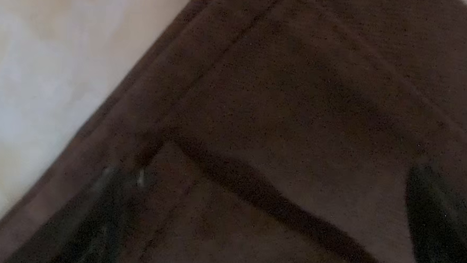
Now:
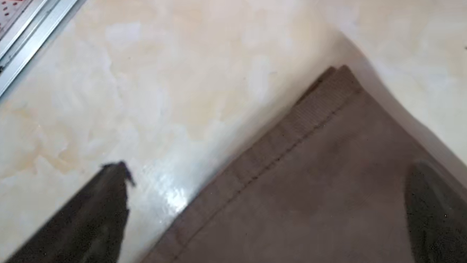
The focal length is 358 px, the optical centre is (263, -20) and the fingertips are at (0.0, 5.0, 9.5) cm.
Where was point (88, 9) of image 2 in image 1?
out of view
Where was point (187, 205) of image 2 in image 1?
[47, 166]
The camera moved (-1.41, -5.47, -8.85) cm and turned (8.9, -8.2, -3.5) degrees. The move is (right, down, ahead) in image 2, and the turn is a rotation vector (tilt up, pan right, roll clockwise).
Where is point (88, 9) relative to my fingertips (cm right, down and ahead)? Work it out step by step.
Same point in image 1: out of view, so can't triangulate
Depth by eye ≈ 22.6 cm
Right of the camera = (x - centre x) * depth / focal length = (88 - 263) * 22.6 / 358 = -11.0 cm
Down from the camera = (y - centre y) * depth / focal length = (9 - (-20)) * 22.6 / 358 = 1.8 cm
From the fingertips = (right, down, depth) - fingertips = (-11.0, 1.8, 22.6) - (0.0, 5.0, 9.5) = (-11.0, -3.2, 13.1) cm
Between the fingers? no
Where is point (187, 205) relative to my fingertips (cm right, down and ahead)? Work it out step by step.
Same point in image 1: (47, 166)
Lens distortion: small
Without the rotation = (47, 166) rotated by (-8.9, 8.2, 3.5) degrees = (83, 212)
Shift in x = 83 - 187 = -104 px
Pixels from centre = 83 - 263 = -180 px
Depth = (focal length * move right - pixels from centre * move ahead) / shift = (358 * (-1.41) - (-180) * (-8.85)) / (-104) = (-504.78 - 1593) / (-104) = -2097.78 / (-104) = 20.2 cm
Right of the camera ≈ -4.3 cm
Down from the camera ≈ 11.9 cm
From the fingertips = (right, down, depth) - fingertips = (-4.3, 11.9, 20.2) - (0.0, 5.0, 9.5) = (-4.3, 6.9, 10.7) cm
Between the fingers? no
